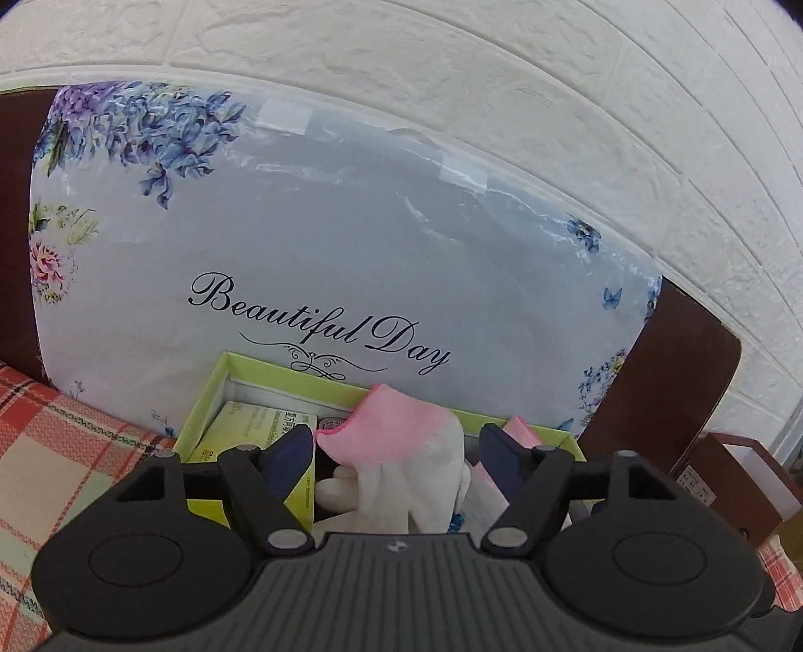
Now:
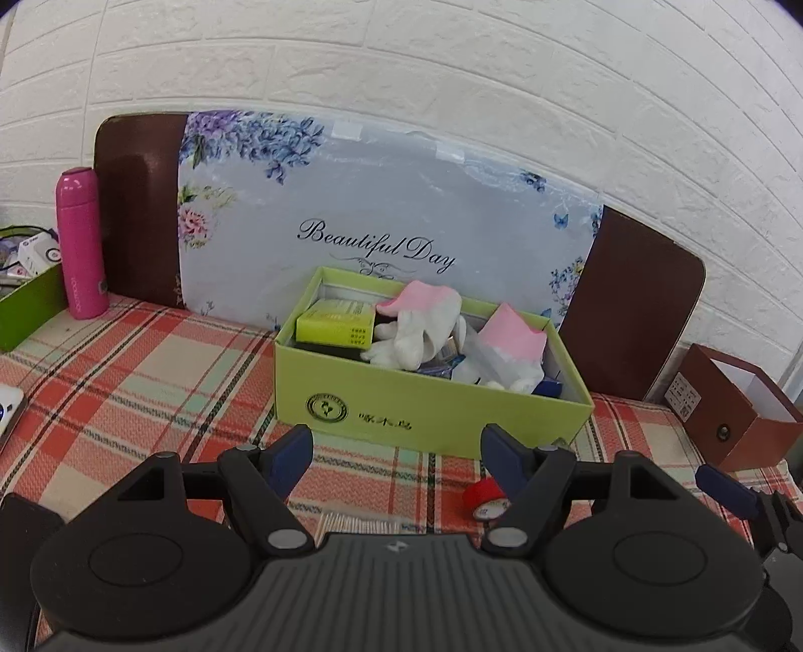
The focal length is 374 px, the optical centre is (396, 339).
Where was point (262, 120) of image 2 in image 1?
[150, 94]
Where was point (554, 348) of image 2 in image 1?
hidden
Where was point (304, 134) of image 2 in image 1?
[210, 119]
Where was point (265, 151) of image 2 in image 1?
[144, 147]
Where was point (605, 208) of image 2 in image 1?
[663, 281]
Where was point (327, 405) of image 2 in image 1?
hidden
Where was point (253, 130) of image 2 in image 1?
[133, 112]
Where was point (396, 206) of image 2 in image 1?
[359, 260]
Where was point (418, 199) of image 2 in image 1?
[400, 250]
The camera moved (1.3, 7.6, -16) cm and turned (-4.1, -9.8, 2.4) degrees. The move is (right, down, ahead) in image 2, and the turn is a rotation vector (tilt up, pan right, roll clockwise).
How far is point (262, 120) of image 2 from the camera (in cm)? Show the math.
In image 1: (150, 94)
Lens distortion: too large to triangulate
Depth by eye ~ 32.3 cm
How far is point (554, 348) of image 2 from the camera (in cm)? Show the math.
In image 1: hidden, so can't triangulate
Depth by eye ~ 38.8 cm
